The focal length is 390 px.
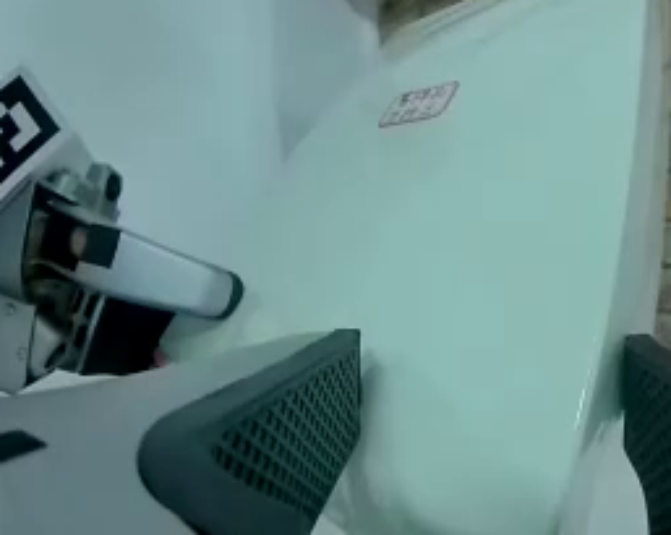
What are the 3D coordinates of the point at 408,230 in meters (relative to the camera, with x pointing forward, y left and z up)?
(0.122, -0.022, 0.011)

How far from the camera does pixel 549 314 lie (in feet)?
0.278

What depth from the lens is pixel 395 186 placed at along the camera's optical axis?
0.132 m

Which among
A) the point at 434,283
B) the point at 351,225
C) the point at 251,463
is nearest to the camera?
the point at 251,463

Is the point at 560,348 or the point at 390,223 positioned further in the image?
the point at 390,223

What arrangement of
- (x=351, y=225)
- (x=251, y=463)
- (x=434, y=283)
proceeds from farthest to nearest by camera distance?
(x=351, y=225), (x=434, y=283), (x=251, y=463)

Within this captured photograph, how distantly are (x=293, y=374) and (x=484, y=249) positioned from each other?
0.184 feet

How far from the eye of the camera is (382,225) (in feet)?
0.427

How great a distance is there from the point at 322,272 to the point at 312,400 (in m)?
0.059

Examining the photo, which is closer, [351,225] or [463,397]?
[463,397]

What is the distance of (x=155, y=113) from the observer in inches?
24.03

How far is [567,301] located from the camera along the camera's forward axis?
83 millimetres

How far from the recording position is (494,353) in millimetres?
91

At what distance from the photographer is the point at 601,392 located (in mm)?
73

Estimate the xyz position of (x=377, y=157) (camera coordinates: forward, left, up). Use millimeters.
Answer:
(146, -14, 40)

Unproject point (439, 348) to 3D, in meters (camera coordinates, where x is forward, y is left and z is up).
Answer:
(0.103, -0.025, -0.021)

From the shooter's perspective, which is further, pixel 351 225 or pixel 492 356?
pixel 351 225

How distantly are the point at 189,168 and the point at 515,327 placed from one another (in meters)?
0.618

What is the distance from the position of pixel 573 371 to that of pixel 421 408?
38 millimetres

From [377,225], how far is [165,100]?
0.603 meters

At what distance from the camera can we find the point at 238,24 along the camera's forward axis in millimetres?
618

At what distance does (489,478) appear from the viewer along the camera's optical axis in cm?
7.9

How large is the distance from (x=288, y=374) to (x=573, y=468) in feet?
0.190
